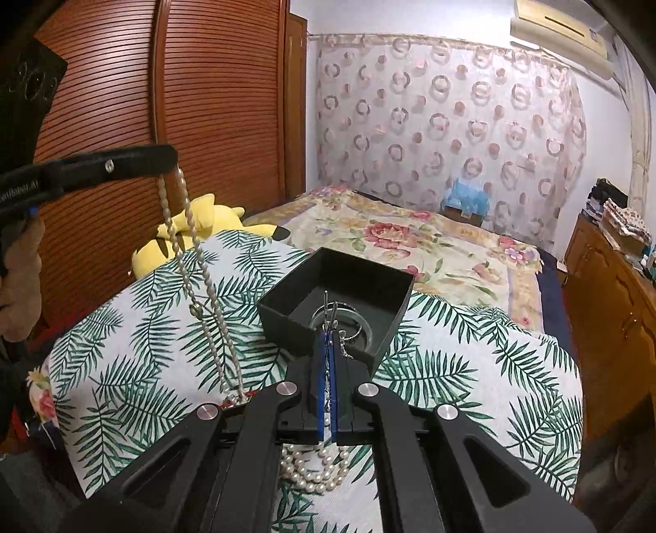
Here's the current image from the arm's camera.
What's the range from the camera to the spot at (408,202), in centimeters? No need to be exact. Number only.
202

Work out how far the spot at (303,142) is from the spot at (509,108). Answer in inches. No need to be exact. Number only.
72

